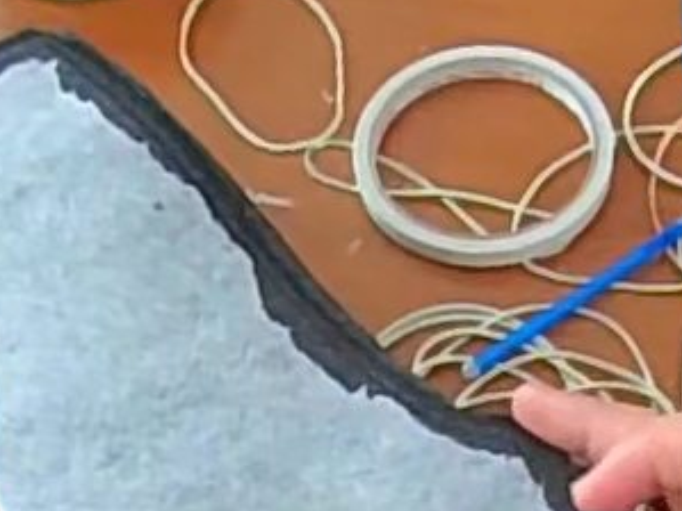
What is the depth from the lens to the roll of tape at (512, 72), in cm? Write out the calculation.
Edges: (350, 156), (616, 156)
True size parallel to the image plane: about 9.2 cm
Apparent size = 616 - 350 = 266 px
Focal length: about 1400 px
Depth = focal length * true size / apparent size = 1400 * 9.2 / 266 = 48.4 cm
